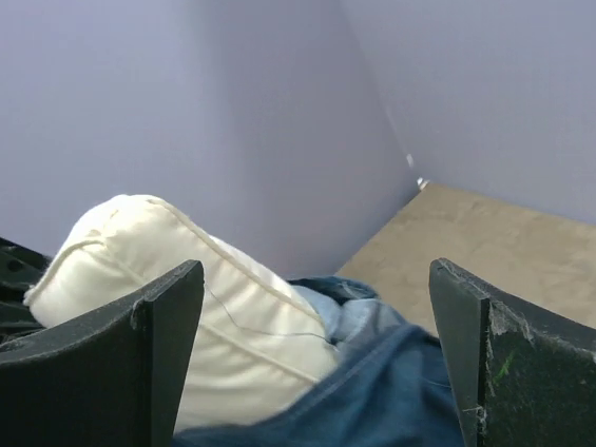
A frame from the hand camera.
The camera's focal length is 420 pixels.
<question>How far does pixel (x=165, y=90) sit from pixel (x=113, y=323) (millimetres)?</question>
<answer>645 mm</answer>
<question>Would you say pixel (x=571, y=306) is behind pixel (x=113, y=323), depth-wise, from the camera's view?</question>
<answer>yes</answer>
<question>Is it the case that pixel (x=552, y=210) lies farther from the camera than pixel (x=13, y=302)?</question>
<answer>yes</answer>
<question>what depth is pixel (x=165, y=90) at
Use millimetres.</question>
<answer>666 mm</answer>
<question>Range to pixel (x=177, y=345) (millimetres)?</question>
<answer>123 mm</answer>
